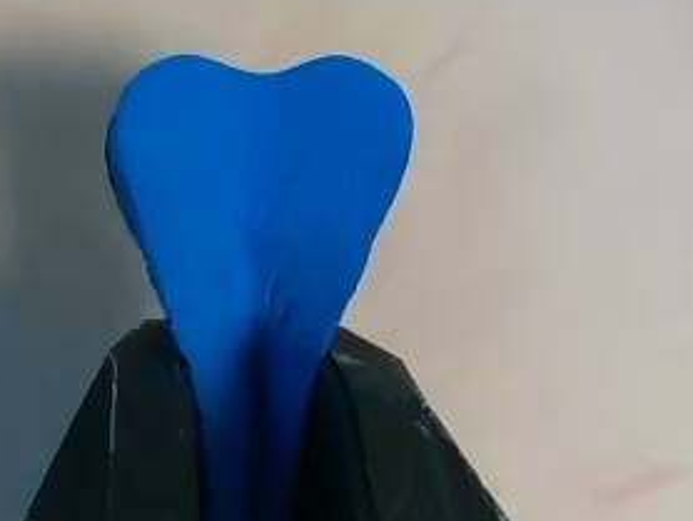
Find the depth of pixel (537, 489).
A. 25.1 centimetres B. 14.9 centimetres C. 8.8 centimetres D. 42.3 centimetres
B
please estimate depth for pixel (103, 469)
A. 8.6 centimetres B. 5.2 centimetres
A
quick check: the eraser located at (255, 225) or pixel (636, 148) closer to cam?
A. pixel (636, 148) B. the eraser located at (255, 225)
B
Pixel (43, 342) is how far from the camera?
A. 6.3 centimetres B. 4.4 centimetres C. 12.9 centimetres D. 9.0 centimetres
C
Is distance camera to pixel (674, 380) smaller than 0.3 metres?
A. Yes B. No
A
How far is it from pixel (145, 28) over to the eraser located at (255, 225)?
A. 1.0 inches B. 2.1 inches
B
